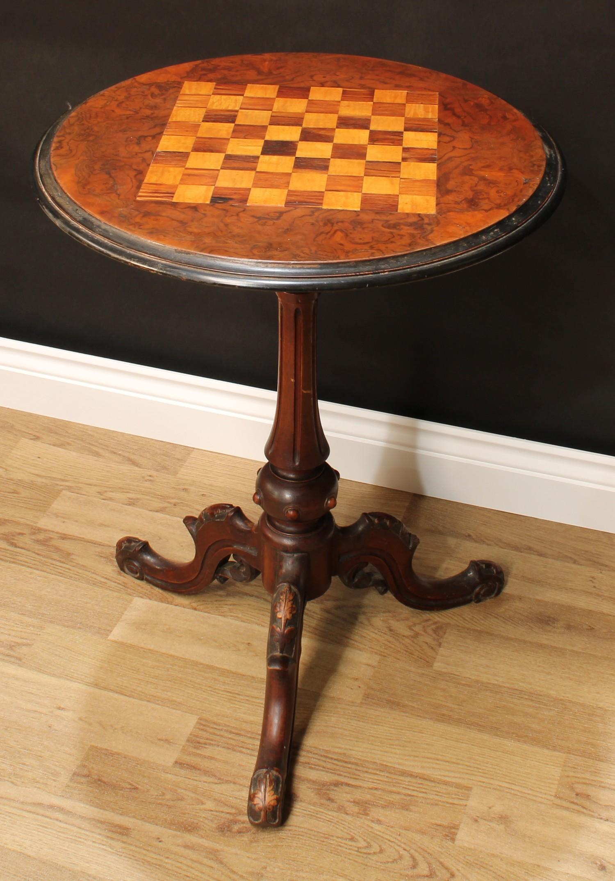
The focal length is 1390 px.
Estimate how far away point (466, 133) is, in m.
1.422
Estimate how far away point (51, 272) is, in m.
2.051
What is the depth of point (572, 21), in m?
1.607
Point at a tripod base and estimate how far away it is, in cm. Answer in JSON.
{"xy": [290, 596], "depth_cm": 162.5}
